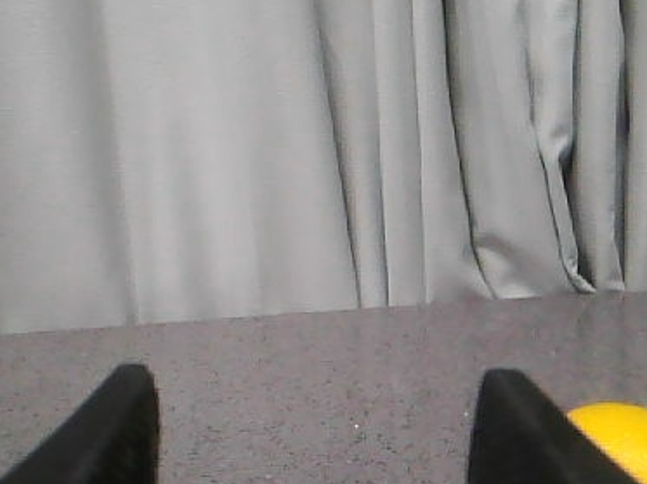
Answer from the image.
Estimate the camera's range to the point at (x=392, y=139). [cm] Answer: 71.4
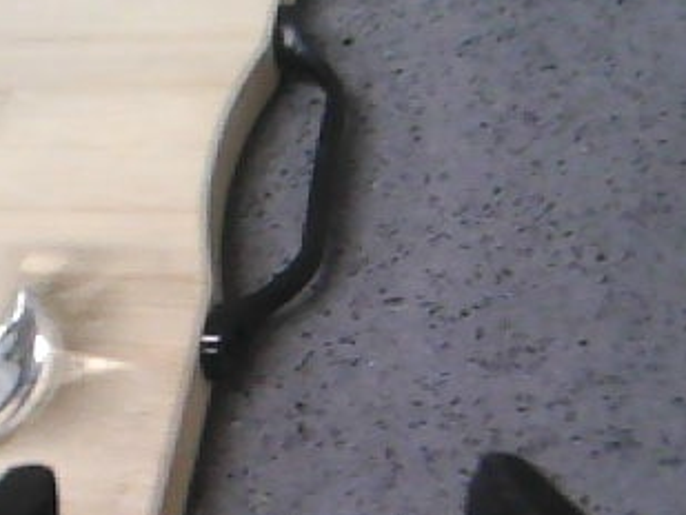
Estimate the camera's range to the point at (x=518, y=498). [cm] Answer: 10.4
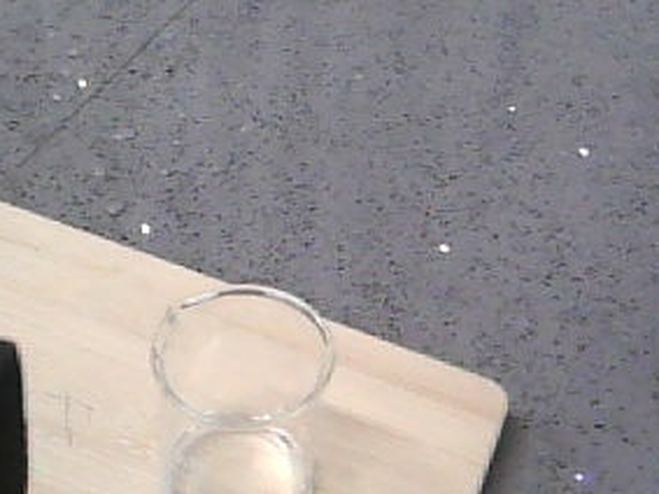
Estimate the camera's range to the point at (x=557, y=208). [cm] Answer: 49.0
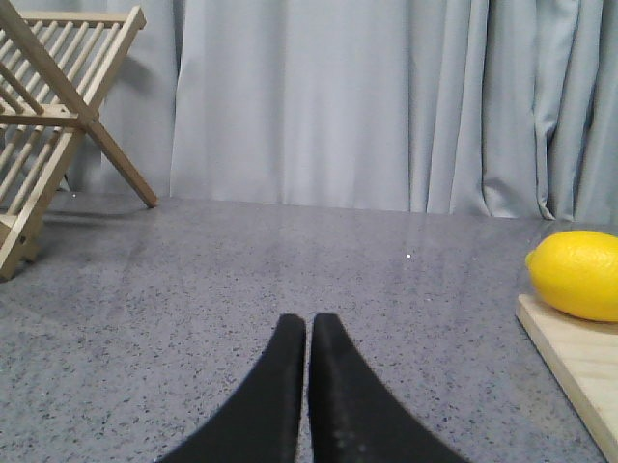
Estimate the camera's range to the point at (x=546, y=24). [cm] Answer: 63.4
